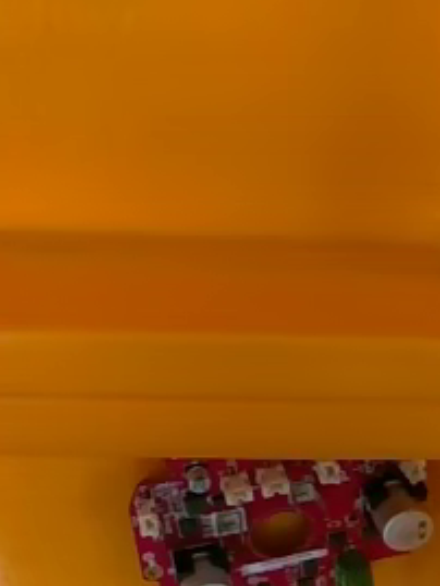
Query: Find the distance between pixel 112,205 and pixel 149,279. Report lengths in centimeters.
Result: ~3.2 cm
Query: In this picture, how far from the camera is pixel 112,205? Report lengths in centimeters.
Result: ~23.9 cm
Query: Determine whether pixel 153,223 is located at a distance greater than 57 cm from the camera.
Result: no
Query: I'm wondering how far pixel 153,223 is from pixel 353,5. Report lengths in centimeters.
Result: ~7.9 cm
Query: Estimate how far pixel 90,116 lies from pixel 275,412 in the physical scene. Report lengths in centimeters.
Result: ~9.4 cm
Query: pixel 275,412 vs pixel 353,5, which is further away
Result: pixel 353,5
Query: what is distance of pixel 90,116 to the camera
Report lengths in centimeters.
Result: ~23.0 cm
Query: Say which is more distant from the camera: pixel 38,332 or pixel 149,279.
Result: pixel 149,279
